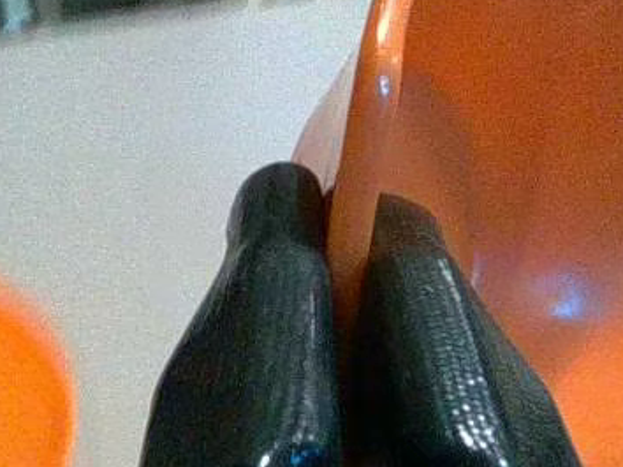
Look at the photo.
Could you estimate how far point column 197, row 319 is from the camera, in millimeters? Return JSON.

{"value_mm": 72}

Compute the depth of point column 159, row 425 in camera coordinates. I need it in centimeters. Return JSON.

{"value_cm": 6.5}

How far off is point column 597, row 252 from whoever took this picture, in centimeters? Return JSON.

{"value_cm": 21.0}

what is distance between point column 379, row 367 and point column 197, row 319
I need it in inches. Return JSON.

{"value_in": 0.7}

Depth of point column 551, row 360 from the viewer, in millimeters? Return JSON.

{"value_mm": 207}

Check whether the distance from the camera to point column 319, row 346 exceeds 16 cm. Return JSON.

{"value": false}

